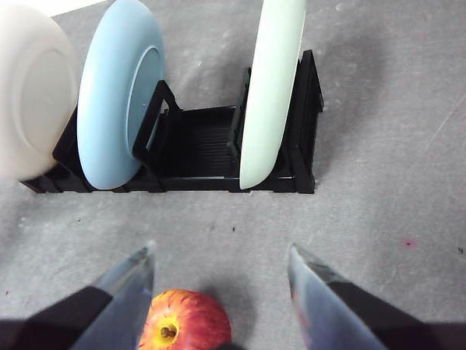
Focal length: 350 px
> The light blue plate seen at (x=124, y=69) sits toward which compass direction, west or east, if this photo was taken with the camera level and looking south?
east
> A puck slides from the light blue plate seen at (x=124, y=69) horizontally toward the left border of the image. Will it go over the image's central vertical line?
no
